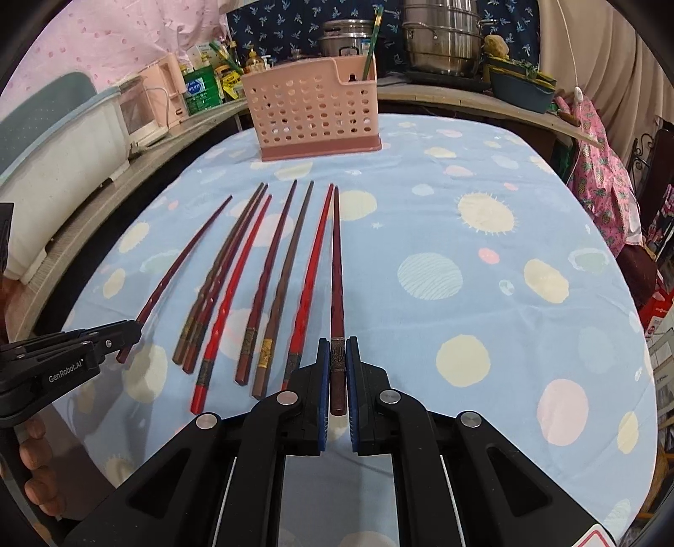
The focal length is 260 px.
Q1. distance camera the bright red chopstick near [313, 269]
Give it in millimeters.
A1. Around 203 mm.

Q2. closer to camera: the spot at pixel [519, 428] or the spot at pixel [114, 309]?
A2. The spot at pixel [519, 428].

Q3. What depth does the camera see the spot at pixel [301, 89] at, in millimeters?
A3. Around 274 mm.

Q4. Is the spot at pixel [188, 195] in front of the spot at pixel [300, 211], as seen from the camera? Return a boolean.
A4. False

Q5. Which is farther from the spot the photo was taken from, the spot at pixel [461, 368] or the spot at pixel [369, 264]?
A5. The spot at pixel [369, 264].

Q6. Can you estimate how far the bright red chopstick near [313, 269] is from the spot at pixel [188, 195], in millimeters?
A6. Around 276 mm.

